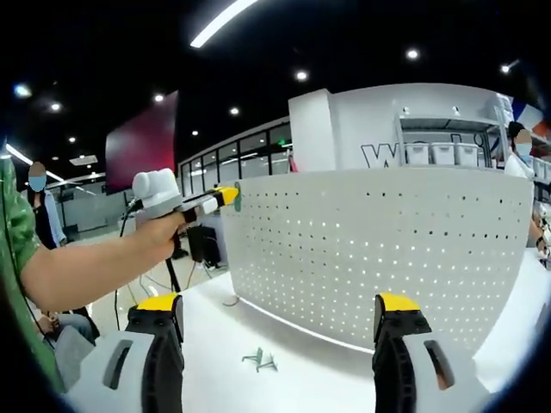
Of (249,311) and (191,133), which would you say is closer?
(249,311)

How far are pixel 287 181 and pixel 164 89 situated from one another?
331.5 cm

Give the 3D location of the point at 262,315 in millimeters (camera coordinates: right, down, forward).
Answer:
(-46, 291, 456)

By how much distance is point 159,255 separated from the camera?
9.55 inches

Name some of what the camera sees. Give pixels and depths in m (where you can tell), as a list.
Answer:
- white perforated mounting plate (379, 249): 0.246 m
- white table (215, 344): 0.335 m
- green sleeve (17, 224)
- small loose hook (259, 358): 0.292 m

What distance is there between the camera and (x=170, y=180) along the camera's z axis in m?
0.242

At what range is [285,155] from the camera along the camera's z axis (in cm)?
383.7

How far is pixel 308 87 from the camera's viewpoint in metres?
2.618

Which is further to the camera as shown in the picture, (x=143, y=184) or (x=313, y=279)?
(x=313, y=279)

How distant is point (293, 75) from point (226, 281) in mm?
3100

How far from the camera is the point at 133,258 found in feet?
0.657

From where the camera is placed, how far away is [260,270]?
0.438 m

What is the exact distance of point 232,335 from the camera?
371 millimetres

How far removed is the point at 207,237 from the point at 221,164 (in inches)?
121.57

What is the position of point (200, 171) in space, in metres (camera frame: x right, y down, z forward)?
(-2.516, -1.327, 5.359)

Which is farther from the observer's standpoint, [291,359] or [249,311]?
[249,311]

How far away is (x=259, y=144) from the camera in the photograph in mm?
4223

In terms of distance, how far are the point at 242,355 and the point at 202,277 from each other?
7.346ft
